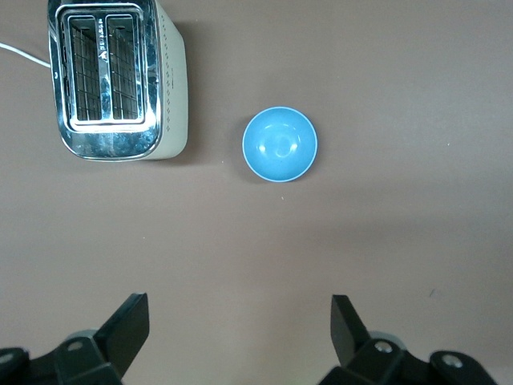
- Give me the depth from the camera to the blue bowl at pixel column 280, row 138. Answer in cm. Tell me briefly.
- 60.0 cm from the camera.
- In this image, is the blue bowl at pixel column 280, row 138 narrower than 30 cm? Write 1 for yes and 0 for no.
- 1
